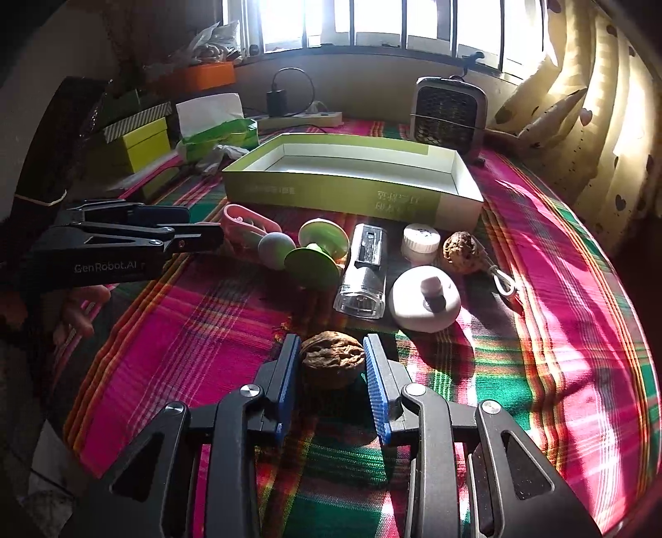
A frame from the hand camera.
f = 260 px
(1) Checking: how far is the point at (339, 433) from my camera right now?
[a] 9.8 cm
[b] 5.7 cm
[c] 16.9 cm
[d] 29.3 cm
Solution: a
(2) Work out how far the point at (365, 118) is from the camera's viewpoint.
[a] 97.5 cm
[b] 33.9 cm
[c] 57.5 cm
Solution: c
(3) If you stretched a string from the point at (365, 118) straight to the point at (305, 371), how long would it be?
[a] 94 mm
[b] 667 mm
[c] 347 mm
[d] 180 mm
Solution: b
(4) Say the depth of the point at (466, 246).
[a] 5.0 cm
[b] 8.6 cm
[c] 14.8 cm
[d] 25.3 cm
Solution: c
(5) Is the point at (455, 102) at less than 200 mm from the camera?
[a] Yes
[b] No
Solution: b
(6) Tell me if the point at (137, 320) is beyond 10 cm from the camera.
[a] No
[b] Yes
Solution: b
